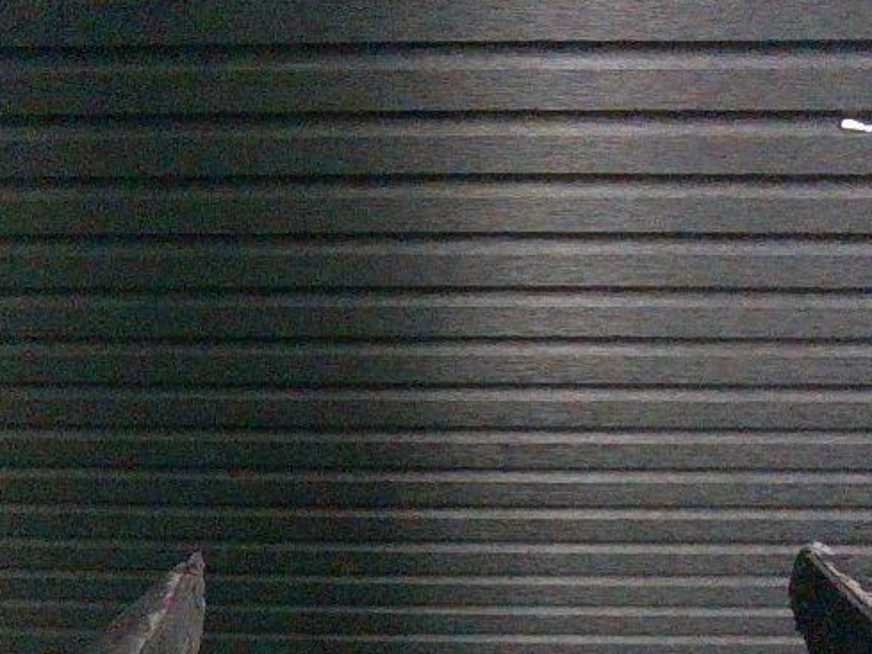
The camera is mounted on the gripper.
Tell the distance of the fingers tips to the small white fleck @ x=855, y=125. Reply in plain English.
Something like 26 centimetres.
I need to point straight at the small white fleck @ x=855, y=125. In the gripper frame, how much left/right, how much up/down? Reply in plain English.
Move 15 centimetres to the right and 3 centimetres up.
